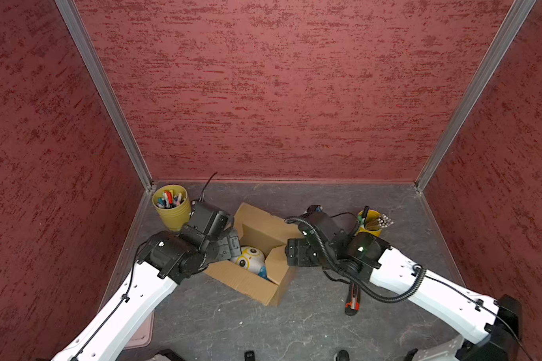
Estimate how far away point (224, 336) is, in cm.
83.9
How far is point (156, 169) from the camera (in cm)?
121.8
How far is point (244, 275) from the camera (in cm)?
78.5
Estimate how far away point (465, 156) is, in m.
0.999
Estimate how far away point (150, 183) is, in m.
1.250
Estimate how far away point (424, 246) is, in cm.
104.1
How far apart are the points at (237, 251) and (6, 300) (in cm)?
49.5
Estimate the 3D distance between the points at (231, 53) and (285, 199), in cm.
56.1
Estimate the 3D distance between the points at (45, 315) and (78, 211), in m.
0.279
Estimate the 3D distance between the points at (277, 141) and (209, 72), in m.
0.340
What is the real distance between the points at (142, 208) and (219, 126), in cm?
48.4
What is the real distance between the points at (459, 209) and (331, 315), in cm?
60.4
